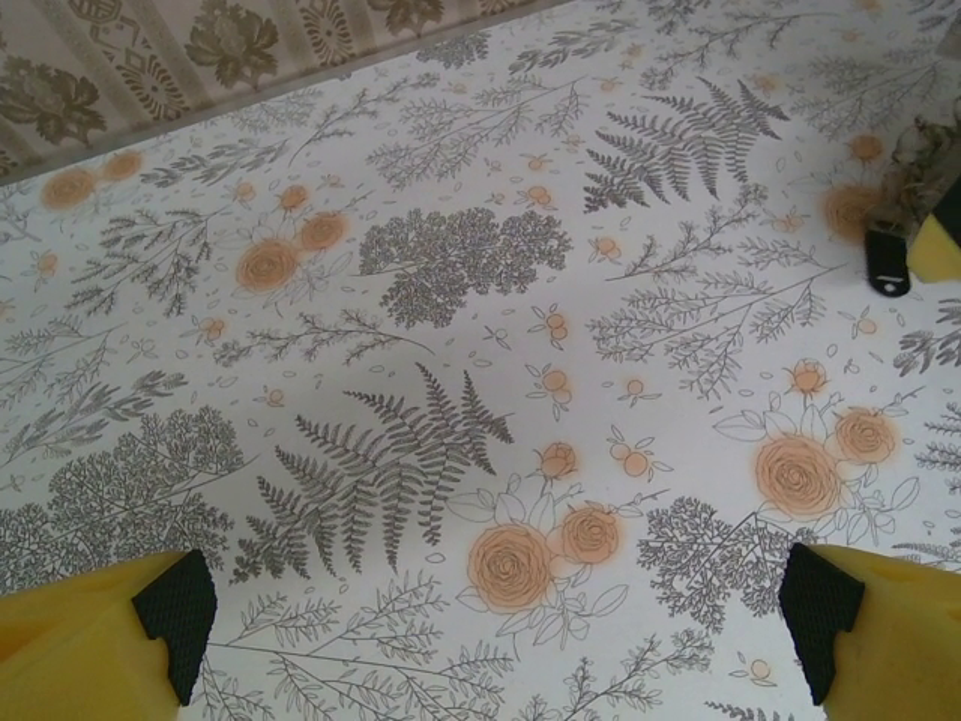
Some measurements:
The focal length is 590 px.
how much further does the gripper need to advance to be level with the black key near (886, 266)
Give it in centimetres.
Approx. 24.7 cm.
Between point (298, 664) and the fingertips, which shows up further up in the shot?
The fingertips.
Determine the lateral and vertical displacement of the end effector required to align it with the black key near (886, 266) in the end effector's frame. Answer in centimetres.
Right 22.2 cm / down 2.2 cm.
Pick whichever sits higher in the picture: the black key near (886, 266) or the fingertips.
The black key near (886, 266).
